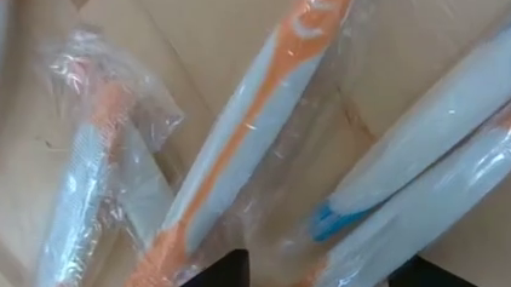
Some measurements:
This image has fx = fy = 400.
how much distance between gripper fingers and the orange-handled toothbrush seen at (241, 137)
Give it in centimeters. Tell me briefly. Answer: The orange-handled toothbrush seen at (241, 137) sits 4.6cm from the gripper's fingertips.
